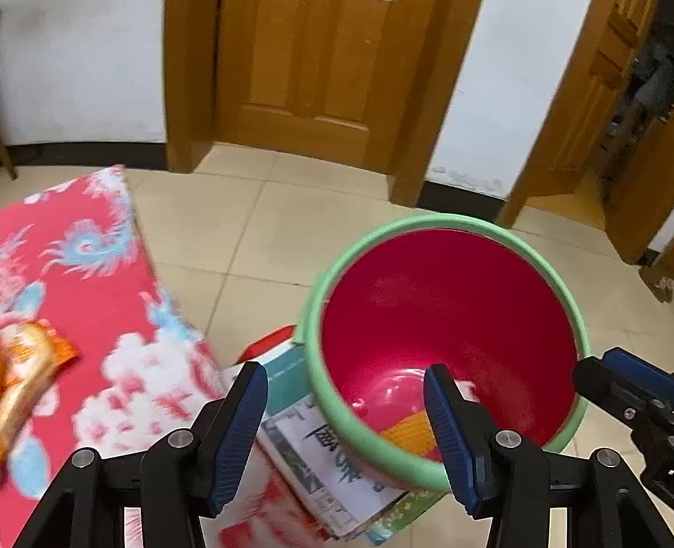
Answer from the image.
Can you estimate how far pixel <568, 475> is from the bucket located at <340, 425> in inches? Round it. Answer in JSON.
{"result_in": 6}
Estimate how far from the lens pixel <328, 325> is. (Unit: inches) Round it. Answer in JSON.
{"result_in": 12}
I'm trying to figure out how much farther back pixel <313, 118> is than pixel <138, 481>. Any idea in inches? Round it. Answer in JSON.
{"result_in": 50}
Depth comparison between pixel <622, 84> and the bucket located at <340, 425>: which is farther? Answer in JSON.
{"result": "pixel <622, 84>"}
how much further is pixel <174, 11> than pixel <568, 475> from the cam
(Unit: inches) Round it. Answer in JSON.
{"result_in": 30}
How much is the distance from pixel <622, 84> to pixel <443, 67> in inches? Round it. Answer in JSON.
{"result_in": 50}
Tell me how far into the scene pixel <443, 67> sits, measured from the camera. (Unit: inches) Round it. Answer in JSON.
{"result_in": 37}
